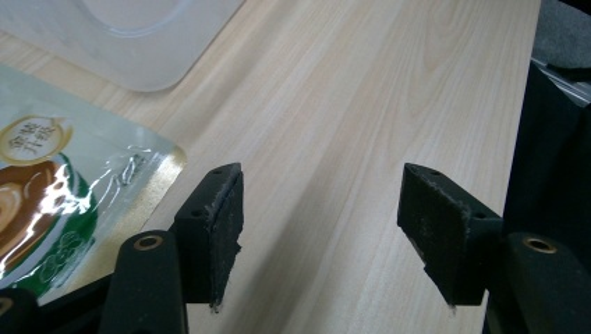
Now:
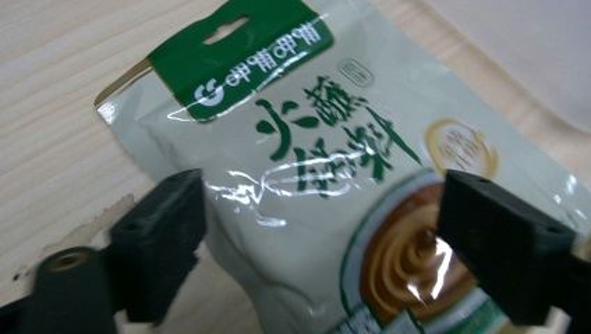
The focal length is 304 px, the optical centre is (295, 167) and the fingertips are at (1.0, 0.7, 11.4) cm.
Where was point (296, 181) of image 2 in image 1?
out of view
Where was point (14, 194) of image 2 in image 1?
out of view
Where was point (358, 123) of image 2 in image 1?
out of view
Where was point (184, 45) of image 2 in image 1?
out of view
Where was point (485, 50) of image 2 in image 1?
[65, 55]
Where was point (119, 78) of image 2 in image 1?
out of view
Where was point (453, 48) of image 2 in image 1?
[42, 60]
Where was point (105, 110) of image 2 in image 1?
out of view
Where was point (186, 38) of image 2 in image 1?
out of view
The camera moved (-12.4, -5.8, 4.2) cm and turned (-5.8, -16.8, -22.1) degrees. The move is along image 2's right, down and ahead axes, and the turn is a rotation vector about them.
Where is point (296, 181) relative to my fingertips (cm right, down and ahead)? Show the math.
Same point in image 1: out of view, so can't triangulate
Estimated depth ≈ 11.1 cm
Right of the camera = (x - centre x) × depth / focal length = (296 - 295) × 11.1 / 304 = 0.0 cm
Down from the camera = (y - centre y) × depth / focal length = (181 - 167) × 11.1 / 304 = 0.5 cm
From the fingertips = (right, down, depth) - fingertips = (0.0, 0.5, 11.1) - (1.0, 0.7, 11.4) = (-1.0, -0.2, -0.3) cm
Between the fingers? yes
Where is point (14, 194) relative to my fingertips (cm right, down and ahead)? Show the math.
Same point in image 1: out of view, so can't triangulate
Estimated depth ≈ 11.9 cm
Right of the camera = (x - centre x) × depth / focal length = (14 - 295) × 11.9 / 304 = -11.0 cm
Down from the camera = (y - centre y) × depth / focal length = (194 - 167) × 11.9 / 304 = 1.1 cm
From the fingertips = (right, down, depth) - fingertips = (-11.0, 1.1, 11.9) - (1.0, 0.7, 11.4) = (-12.0, 0.4, 0.5) cm
Between the fingers? no
